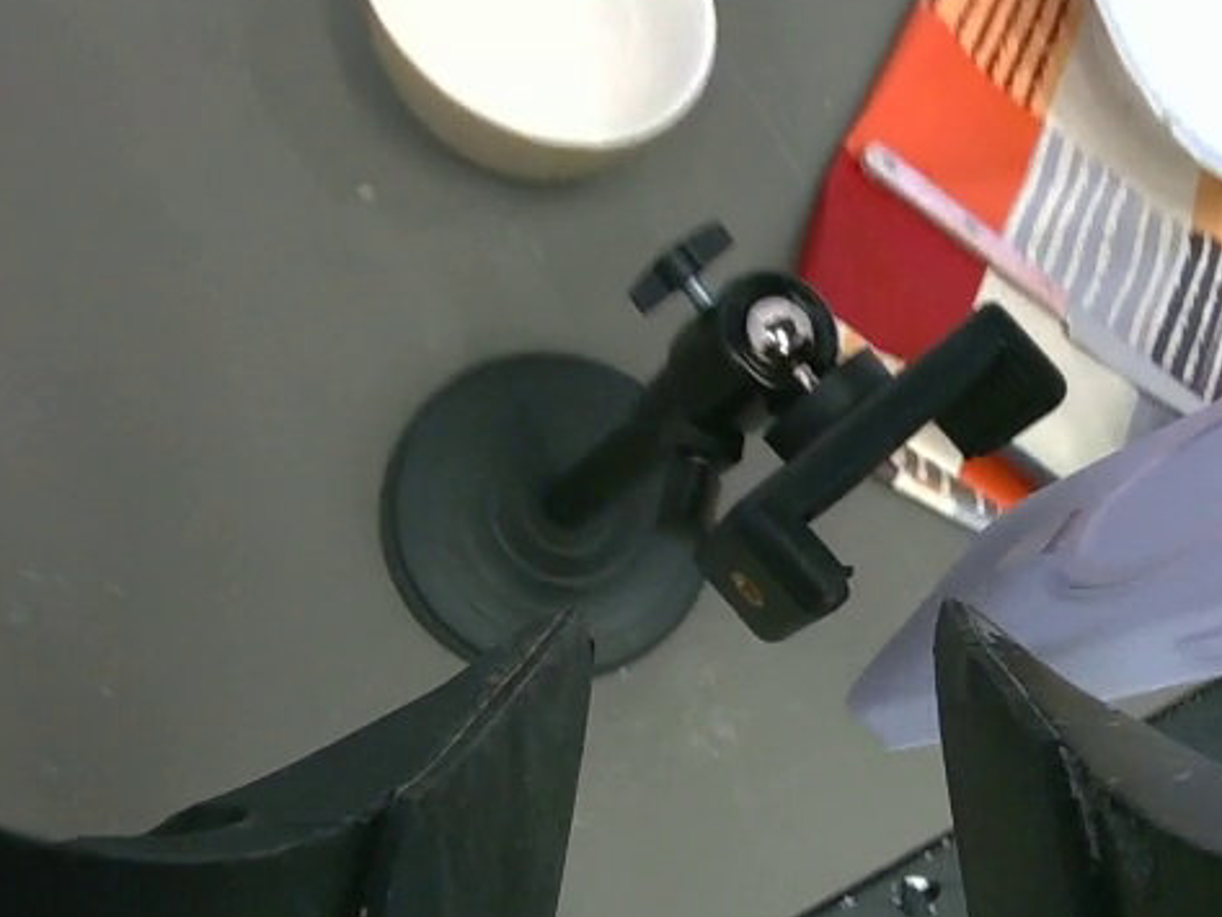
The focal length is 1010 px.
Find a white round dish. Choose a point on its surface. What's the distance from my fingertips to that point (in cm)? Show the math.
Where the fingertips would meet: pixel (758, 630), depth ~ 14.9 cm
White round dish: pixel (541, 6), depth ~ 35.8 cm
Forward = object depth - fingertip depth = 35.8 - 14.9 = 20.9 cm
Right of the fingertips ~ -7.6 cm
Down from the fingertips ~ -19.5 cm
Total distance = sqrt(forward**2 + right**2 + down**2) = sqrt(20.9**2 + (-7.6)**2 + (-19.5)**2) = 29.6 cm
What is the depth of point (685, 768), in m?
0.347
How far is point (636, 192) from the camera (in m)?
0.387
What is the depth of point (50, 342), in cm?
29.1
